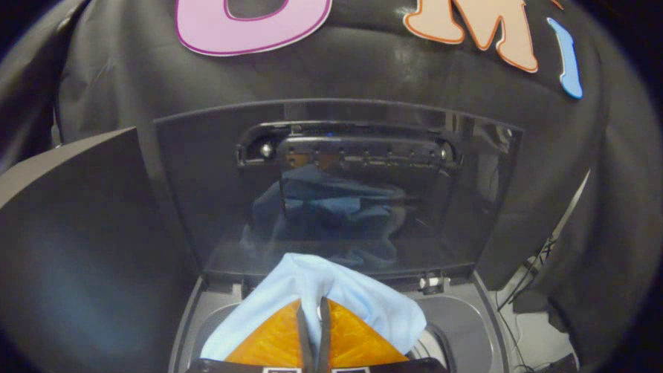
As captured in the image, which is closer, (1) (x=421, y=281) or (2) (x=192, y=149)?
(2) (x=192, y=149)

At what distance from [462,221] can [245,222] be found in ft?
0.761

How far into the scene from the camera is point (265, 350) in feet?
0.231

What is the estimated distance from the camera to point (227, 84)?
0.336 m

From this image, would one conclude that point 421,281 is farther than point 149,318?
Yes

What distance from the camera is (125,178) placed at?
158 mm

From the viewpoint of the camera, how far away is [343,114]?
177 millimetres

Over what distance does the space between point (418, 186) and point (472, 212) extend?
85mm

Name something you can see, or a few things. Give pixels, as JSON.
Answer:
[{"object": "pale blue cloth garment", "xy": [325, 293]}]

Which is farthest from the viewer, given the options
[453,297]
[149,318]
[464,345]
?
[453,297]

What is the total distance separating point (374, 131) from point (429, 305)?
9.81 inches

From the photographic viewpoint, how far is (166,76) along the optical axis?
0.313 m

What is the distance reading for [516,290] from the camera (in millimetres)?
942

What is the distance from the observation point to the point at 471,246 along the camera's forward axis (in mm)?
262

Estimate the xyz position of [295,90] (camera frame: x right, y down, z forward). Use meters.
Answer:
(-0.054, -0.172, 0.348)

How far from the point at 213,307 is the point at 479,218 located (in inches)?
13.28

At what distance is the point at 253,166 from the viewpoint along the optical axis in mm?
195

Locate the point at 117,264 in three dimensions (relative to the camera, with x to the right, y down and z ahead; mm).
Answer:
(-173, 68, 129)
